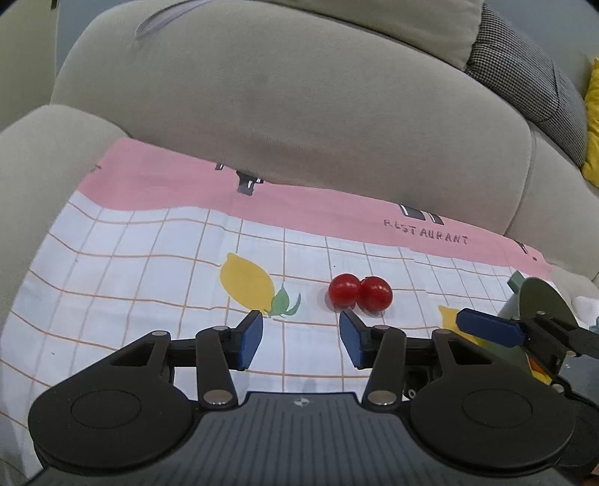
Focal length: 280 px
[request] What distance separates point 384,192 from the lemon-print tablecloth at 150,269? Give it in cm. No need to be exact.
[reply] Just about 36 cm.
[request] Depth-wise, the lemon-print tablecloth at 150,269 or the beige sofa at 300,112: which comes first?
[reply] That's the lemon-print tablecloth.
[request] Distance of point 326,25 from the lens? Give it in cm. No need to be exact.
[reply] Looks like 33 cm.
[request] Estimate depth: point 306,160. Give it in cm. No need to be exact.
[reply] About 41 cm from the camera.
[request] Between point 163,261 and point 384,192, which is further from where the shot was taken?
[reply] The more distant is point 384,192.
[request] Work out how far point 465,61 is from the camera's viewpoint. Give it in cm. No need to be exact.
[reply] I'd estimate 40 cm.
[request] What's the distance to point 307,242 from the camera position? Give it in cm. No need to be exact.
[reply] Approximately 31 cm.
